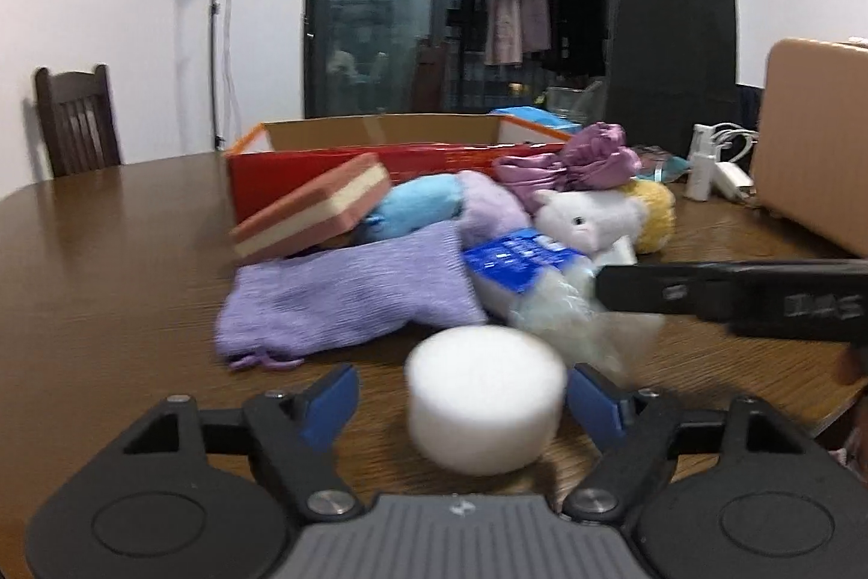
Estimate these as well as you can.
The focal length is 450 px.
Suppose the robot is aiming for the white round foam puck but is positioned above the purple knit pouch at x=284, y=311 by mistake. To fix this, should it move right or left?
right
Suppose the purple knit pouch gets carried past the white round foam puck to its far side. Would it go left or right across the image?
right
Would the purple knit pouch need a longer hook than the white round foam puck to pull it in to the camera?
yes
